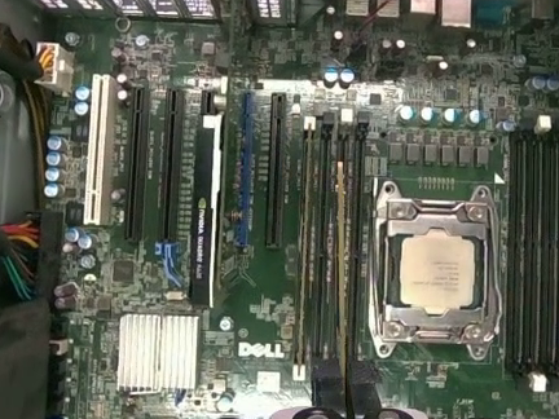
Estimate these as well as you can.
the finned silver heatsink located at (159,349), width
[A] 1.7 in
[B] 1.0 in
[A] 1.7 in
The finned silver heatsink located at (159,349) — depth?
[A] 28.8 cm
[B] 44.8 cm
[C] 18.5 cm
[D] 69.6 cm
[A] 28.8 cm
